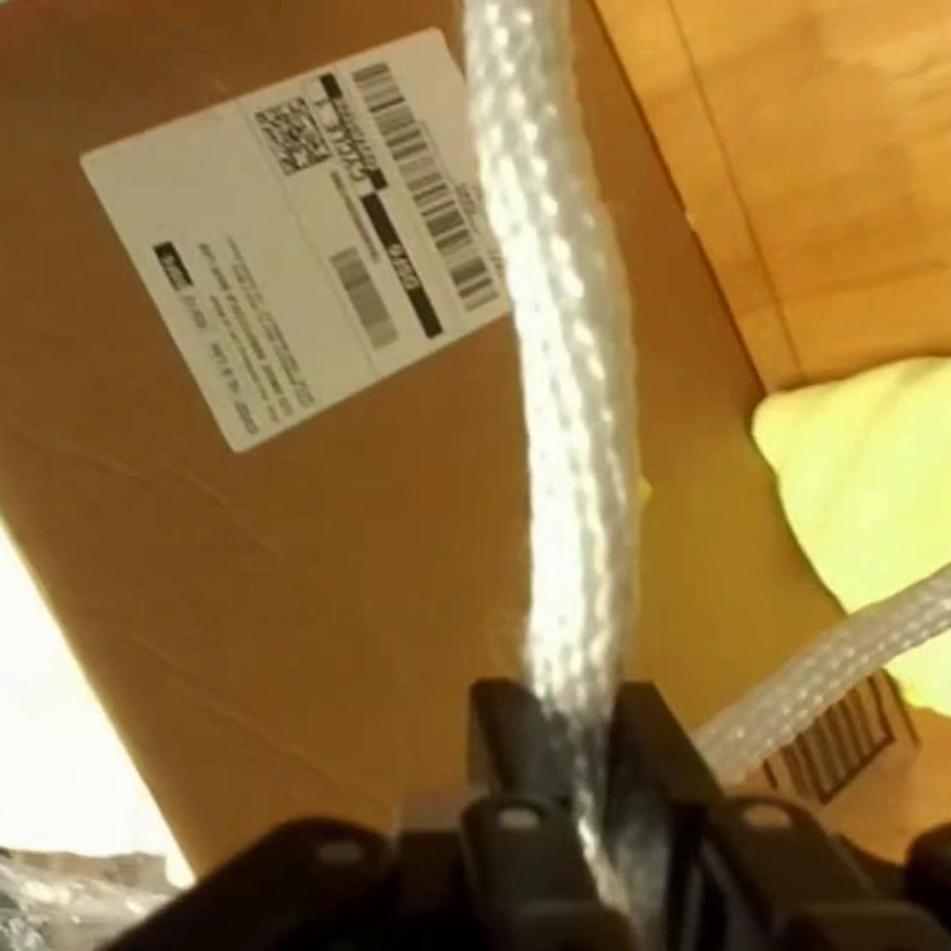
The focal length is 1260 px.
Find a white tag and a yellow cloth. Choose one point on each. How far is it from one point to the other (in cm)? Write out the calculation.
White tag: pixel (294, 202), depth ~ 42.4 cm
Yellow cloth: pixel (929, 454), depth ~ 44.0 cm
Difference in the image plane ~ 23.6 cm
Depth difference = 44.0 - 42.4 = 1.6 cm
Straight-line distance = sqrt(difference in the image plane**2 + depth difference**2) = sqrt(23.6**2 + 1.6**2) = 23.7 cm
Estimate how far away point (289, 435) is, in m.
0.41
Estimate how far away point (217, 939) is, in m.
0.11
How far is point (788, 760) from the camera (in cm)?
51.8
